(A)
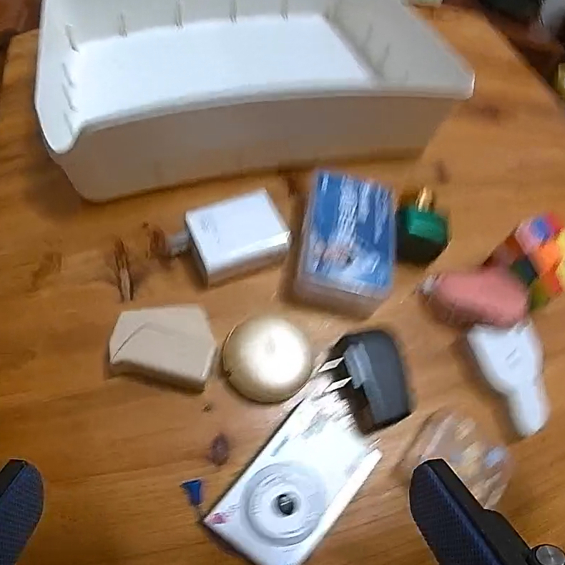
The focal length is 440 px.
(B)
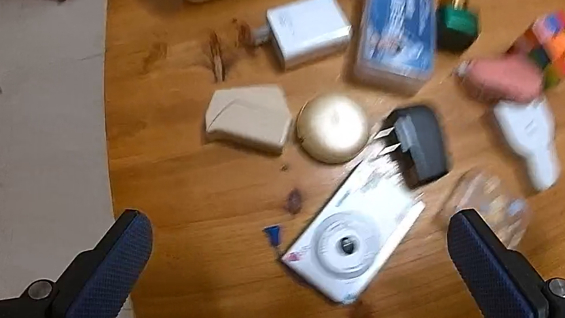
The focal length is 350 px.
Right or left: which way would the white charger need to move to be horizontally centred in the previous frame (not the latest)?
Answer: left
